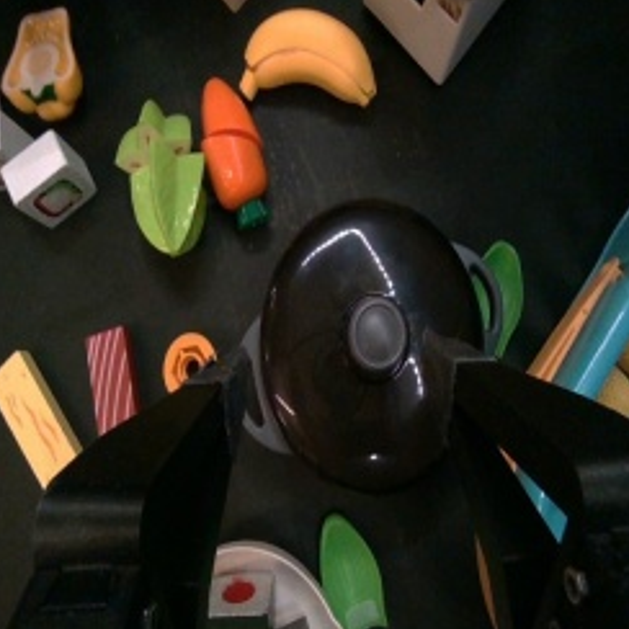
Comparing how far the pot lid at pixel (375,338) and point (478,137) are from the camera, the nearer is the pot lid at pixel (375,338).
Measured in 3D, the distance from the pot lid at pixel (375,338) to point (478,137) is one hundred sixty-six millimetres.
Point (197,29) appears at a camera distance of two hundred ninety-eight millimetres.
